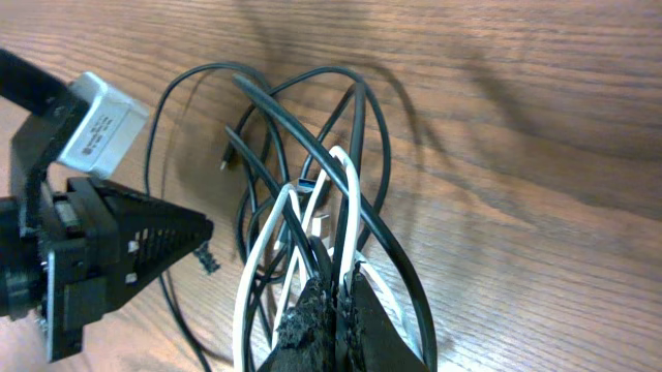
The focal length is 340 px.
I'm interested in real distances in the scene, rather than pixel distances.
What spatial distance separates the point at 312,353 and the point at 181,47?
341 millimetres

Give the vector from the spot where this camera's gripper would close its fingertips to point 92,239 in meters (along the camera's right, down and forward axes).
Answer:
(-0.110, -0.009, 0.060)

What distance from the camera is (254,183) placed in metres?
0.262

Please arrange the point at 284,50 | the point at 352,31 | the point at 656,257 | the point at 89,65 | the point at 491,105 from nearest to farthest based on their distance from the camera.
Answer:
the point at 656,257, the point at 491,105, the point at 352,31, the point at 284,50, the point at 89,65

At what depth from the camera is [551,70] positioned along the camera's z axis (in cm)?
18.3

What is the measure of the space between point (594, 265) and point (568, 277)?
1.3cm

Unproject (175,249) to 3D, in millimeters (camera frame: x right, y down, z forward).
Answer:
(-102, 44, 224)

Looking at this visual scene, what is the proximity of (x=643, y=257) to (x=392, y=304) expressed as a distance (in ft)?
0.406

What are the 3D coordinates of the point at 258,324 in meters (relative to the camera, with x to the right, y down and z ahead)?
(-0.050, 0.101, 0.239)

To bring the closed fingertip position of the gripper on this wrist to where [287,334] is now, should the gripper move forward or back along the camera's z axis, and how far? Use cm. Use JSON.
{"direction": "back", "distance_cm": 2.9}

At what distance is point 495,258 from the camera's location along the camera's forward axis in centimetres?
18.3

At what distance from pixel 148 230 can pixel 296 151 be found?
111mm

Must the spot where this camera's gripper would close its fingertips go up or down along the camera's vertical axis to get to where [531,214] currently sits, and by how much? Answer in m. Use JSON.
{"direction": "up", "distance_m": 0.019}

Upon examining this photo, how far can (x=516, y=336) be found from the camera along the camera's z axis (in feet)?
0.570

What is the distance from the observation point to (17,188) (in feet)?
0.525

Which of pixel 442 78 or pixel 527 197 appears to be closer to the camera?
pixel 527 197

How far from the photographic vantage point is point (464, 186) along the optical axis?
0.640 feet

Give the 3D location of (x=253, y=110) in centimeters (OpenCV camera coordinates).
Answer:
(-6.0, -6.0, 27.4)

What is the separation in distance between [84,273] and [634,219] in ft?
0.853

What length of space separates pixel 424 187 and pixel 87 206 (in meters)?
0.187

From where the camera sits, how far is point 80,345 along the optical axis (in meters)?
0.162

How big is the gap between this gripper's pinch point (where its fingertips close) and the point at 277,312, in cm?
14.5

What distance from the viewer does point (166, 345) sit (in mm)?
284

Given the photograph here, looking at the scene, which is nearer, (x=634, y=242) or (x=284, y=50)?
(x=634, y=242)

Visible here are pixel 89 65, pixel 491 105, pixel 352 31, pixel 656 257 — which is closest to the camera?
pixel 656 257

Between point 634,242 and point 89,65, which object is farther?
point 89,65

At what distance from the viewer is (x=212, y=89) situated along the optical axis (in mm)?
299
